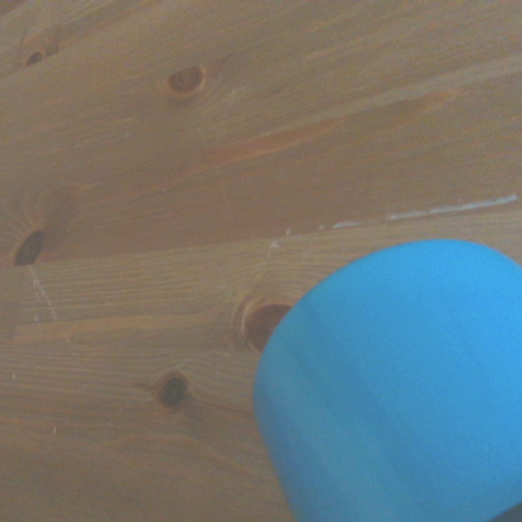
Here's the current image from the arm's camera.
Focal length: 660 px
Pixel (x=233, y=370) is 0 in above the table.
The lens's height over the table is 8 in.
